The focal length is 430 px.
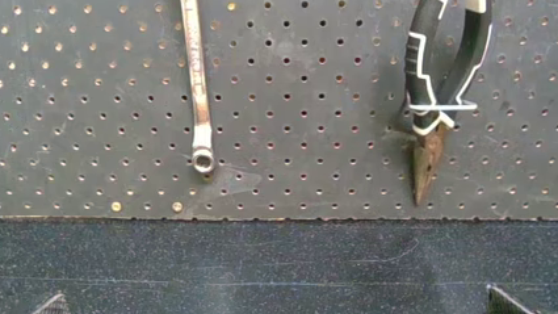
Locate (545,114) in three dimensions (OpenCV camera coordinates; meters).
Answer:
(0.203, -0.032, 0.328)

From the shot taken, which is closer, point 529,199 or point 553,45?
point 553,45

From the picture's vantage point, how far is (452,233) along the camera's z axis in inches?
13.65

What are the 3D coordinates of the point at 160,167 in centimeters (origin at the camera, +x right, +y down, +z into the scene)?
(-9.7, 0.9, 34.6)

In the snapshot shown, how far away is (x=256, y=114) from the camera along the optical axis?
0.330m

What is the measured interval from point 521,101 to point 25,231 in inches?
16.20

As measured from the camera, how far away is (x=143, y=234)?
13.67 inches

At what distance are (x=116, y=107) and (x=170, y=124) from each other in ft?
0.143

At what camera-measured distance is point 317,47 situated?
0.312m

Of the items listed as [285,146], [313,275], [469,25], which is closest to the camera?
[469,25]

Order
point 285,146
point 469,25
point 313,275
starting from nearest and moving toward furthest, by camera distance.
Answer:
point 469,25
point 313,275
point 285,146

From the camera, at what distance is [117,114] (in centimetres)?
33.1

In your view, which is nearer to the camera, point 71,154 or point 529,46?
point 529,46

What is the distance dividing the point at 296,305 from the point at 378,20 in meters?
0.206

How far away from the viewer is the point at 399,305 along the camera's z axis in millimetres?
284

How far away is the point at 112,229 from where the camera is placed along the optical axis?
35.4cm

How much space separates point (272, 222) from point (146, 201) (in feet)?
0.355

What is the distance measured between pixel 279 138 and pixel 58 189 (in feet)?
0.632

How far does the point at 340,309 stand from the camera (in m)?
0.282

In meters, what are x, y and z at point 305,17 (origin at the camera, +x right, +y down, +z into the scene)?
(0.019, -0.099, 0.304)

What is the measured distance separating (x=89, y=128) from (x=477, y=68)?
0.953 feet

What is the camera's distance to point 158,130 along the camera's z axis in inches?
13.19

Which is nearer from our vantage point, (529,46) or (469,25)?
(469,25)
